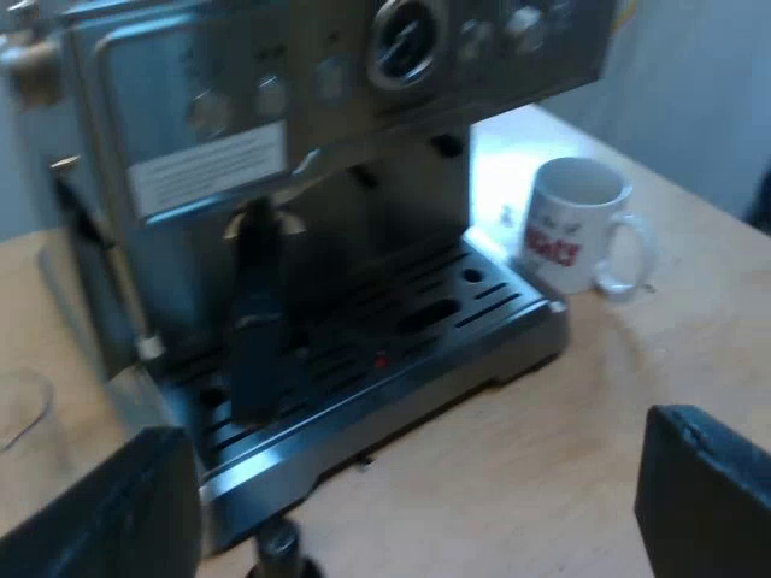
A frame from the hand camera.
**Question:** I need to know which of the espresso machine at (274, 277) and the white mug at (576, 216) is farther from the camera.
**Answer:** white mug

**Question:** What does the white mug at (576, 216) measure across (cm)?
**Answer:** 10.1

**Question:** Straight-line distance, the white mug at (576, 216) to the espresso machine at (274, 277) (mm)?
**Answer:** 322

